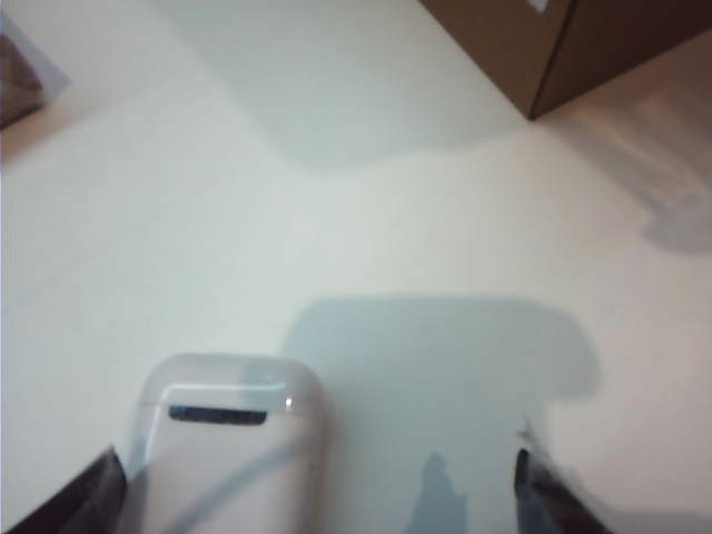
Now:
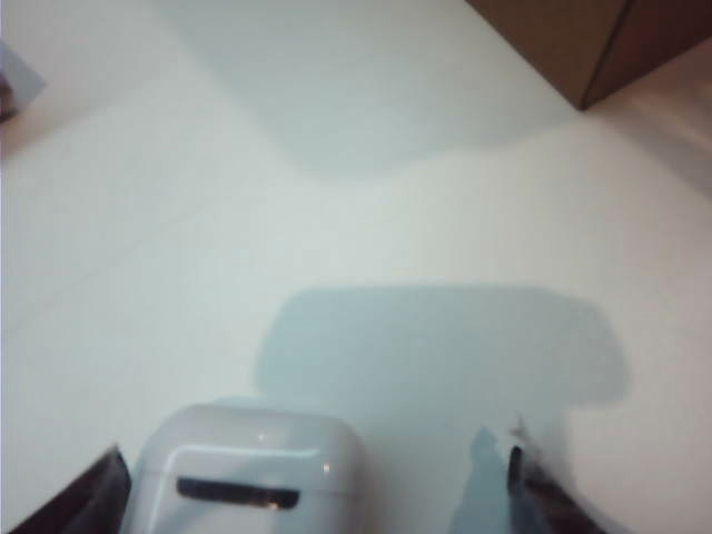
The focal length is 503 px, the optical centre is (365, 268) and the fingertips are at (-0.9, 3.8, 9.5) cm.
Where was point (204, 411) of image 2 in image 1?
[191, 358]
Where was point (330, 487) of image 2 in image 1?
[292, 412]
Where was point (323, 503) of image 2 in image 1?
[286, 420]
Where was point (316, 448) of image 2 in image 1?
[282, 383]
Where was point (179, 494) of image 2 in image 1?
[171, 418]
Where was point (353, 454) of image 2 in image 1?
[312, 387]
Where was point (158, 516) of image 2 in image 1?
[155, 434]
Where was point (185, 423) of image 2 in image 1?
[175, 368]
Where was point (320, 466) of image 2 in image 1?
[285, 396]
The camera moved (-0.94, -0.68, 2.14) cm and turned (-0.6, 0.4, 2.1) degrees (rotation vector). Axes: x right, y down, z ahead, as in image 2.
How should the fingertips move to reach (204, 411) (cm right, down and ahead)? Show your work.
Same point in image 1: (191, 358)
Lens distortion: small
Corrected for the turn = (191, 358) rotated by (0.6, -0.4, -2.1) degrees = (191, 359)
Disparity in y = 359 - 411 = -52 px
Pixels from centre = 359 - 268 = 91 px
Depth = (focal length × move down - pixels from centre × move ahead) / disparity = (503 × (-0.68) - 91 × 2.14) / (-52) = (-342.04 - 194.74) / (-52) = -536.78 / (-52) = 10.3 cm
Right of the camera = (x - centre x) × depth / focal length = (204 - 365) × 10.3 / 503 = -3.3 cm
Down from the camera = (y - centre y) × depth / focal length = (411 - 268) × 10.3 / 503 = 2.9 cm
Offset = (right, down, depth) - fingertips = (-3.3, 2.9, 10.3) - (-0.9, 3.8, 9.5) = (-2.4, -0.9, 0.8) cm
Would closing now pinch that exact spot? maybe
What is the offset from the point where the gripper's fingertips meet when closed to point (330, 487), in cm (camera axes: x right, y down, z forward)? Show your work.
Same point in image 1: (292, 412)
Lens distortion: small
Corrected for the turn = (292, 412) rotated by (0.6, -0.4, -2.1) degrees = (294, 409)
Disparity in y = 409 - 487 = -78 px
Pixels from centre = 409 - 268 = 141 px
Depth = (focal length × move down - pixels from centre × move ahead) / disparity = (503 × (-0.68) - 141 × 2.14) / (-78) = (-342.04 - 301.74) / (-78) = -643.78 / (-78) = 8.3 cm
Right of the camera = (x - centre x) × depth / focal length = (330 - 365) × 8.3 / 503 = -0.6 cm
Down from the camera = (y - centre y) × depth / focal length = (487 - 268) × 8.3 / 503 = 3.6 cm
Offset = (right, down, depth) - fingertips = (-0.6, 3.6, 8.3) - (-0.9, 3.8, 9.5) = (0.3, -0.2, -1.2) cm
Would closing now pinch that exact spot? yes
